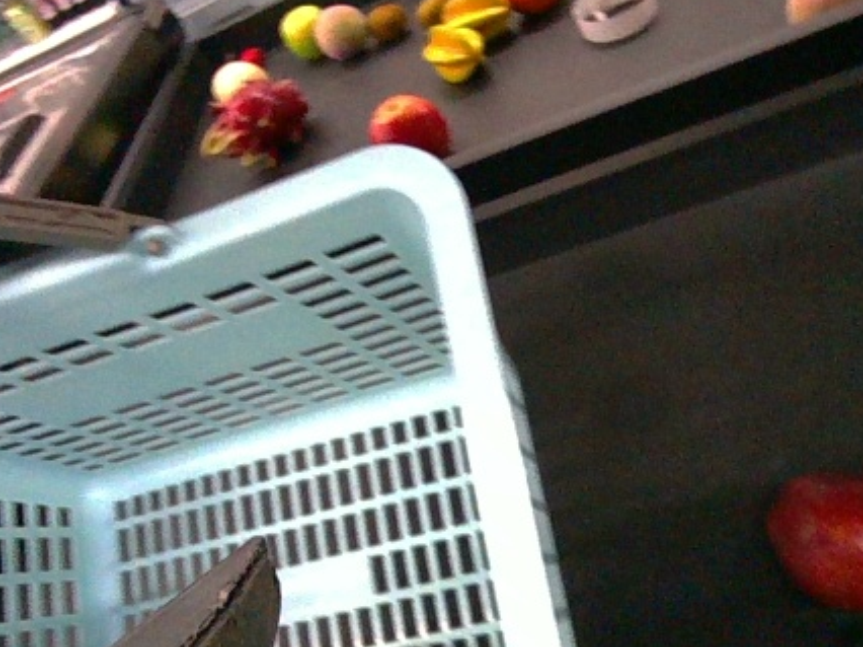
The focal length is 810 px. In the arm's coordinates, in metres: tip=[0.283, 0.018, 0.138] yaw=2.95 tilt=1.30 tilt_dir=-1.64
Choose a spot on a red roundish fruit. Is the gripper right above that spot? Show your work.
Red roundish fruit: pixel (849, 540)
Spot straight below the gripper: below the image
Gap right in the image ≈ 0.046 m
Gap up in the image ≈ 0.188 m
Image right, in the arm's axes = (cos(yaw), sin(yaw)) = (cos(2.95), sin(2.95)) = (-0.982, 0.190)
Image up, in the arm's axes = (-sin(yaw), cos(yaw)) = (-0.190, -0.982)
Move = gap right · image right + gap up · image up = 0.046 · (-0.982, 0.190) + 0.188 · (-0.190, -0.982) = (-0.081, -0.176) m
Goal = tip + move = (0.283, 0.018) + (-0.081, -0.176) = (0.202, -0.158) m
Distance to move = √((-0.081)² + (-0.176)²) = 0.194 m
Lined up (within 0.02 m)? 0.194 ≥ 0.02, so no
